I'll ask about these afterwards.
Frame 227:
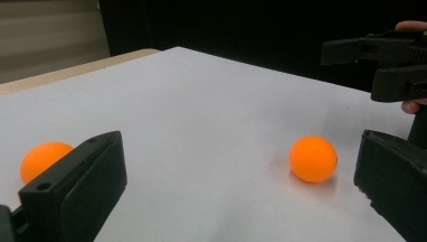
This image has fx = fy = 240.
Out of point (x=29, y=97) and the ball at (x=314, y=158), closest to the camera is the ball at (x=314, y=158).
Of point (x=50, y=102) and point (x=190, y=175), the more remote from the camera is point (x=50, y=102).
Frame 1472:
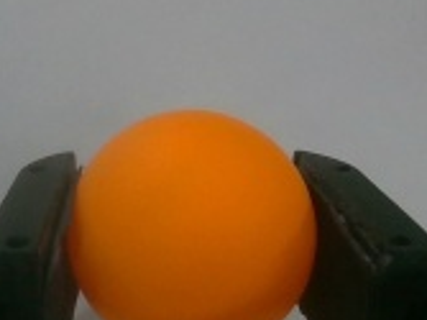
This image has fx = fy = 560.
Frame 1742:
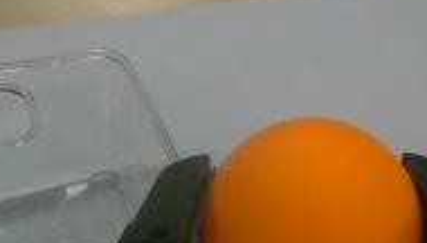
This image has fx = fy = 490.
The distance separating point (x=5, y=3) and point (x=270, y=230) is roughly three hundred thirty-four millimetres.
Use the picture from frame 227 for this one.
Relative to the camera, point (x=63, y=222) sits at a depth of fifty-seven millimetres.
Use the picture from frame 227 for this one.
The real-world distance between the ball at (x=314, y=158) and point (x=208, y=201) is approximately ninety-four millimetres.
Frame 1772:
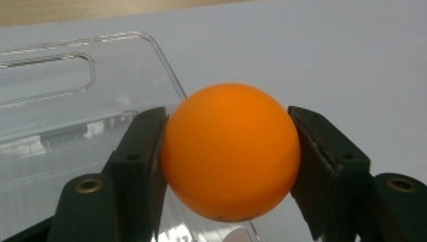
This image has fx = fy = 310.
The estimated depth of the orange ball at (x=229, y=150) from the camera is sixty-nine millimetres.
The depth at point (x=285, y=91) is three hundred millimetres.
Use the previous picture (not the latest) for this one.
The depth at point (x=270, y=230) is seventy millimetres.
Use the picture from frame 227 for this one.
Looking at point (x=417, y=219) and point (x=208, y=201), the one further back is point (x=208, y=201).
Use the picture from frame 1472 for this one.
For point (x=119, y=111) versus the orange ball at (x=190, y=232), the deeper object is point (x=119, y=111).
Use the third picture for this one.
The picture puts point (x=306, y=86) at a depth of three hundred twelve millimetres.
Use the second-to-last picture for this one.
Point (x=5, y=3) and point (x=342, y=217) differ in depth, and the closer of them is point (x=342, y=217).
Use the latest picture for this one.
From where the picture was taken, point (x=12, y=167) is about one hundred ninety-seven millimetres away.
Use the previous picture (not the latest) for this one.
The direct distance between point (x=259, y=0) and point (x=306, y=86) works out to eighty-seven millimetres.
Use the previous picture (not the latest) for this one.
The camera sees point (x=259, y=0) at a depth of three hundred sixty-four millimetres.
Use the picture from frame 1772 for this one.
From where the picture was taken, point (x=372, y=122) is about three hundred two millimetres away.
